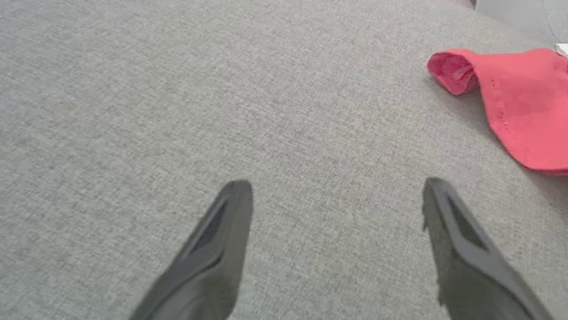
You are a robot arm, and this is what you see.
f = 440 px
The surface at column 185, row 134 is at a depth of 0.192 m.
The camera is separated from the surface at column 553, row 128 by 0.242 m.
Between the surface at column 156, row 180 and the surface at column 497, row 210, the distance is 0.151 m.
The surface at column 156, row 180 lies at roughly 0.176 m from the camera.
The depth offset of the surface at column 497, row 210 relative to the surface at column 65, row 300 is 0.054 m.
The vector from the surface at column 185, row 134 to the surface at column 356, row 111 has a length of 0.087 m.
